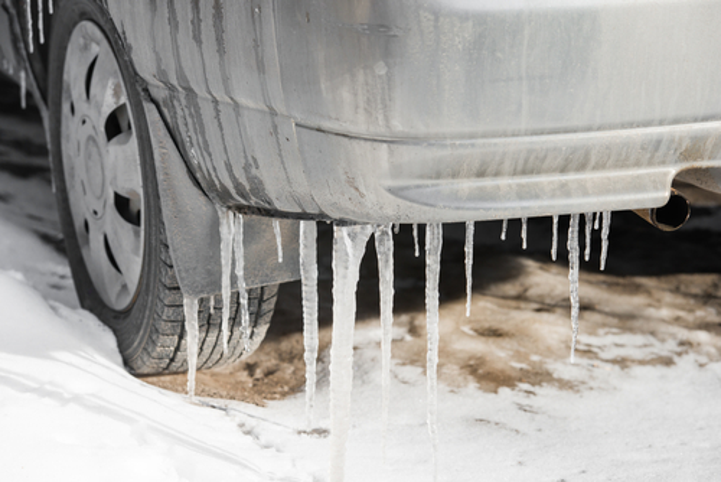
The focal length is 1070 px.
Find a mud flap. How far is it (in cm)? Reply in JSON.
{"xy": [205, 227], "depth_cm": 136.8}
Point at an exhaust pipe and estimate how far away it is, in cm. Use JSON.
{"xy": [668, 212], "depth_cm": 125.8}
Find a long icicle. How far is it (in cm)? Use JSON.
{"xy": [387, 316], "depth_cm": 128.4}
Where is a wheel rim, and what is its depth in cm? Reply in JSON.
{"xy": [101, 166], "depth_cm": 155.0}
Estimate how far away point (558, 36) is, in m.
1.071
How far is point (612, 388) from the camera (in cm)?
166.7
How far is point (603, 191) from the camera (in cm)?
114.7
